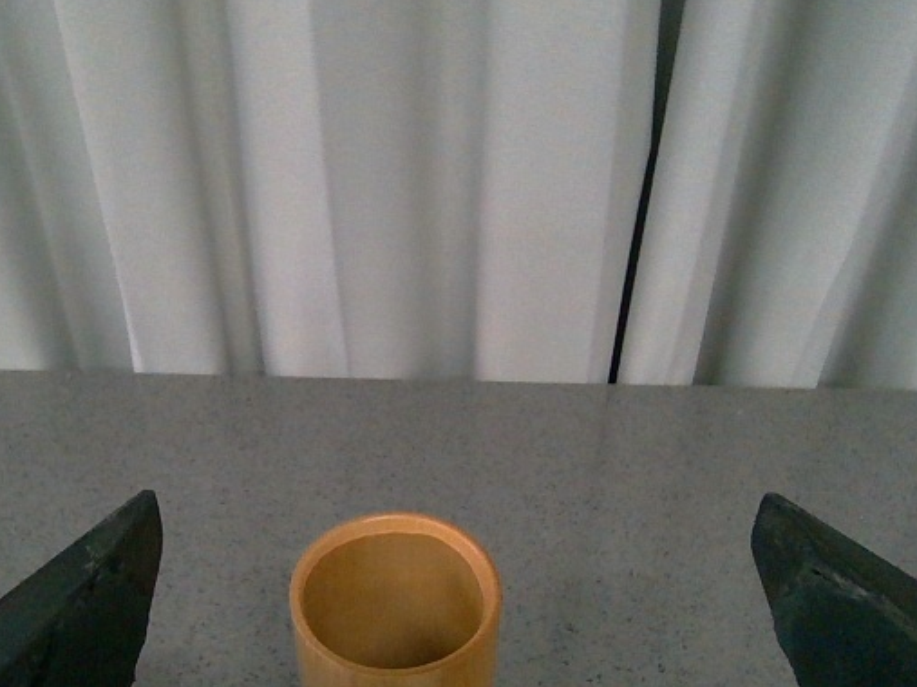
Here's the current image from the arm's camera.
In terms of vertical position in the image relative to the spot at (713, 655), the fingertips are further up.
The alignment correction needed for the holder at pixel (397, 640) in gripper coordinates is 0.3 centimeters left and 21.9 centimeters down.
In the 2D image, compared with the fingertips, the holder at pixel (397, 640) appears lower.
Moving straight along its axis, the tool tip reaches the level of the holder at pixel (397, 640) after 15.0 centimeters.
